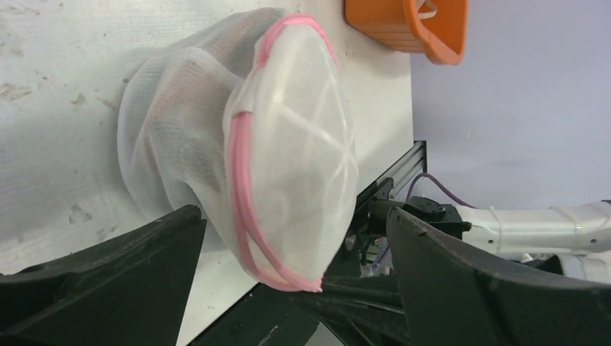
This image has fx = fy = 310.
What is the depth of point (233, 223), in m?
0.152
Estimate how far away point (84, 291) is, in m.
0.070
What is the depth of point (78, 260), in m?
0.081
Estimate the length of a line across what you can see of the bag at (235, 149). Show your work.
Actual size ≈ 15.1 cm
Edges: (118, 149), (353, 149)
Size in the image = 353 − 118 = 235 px
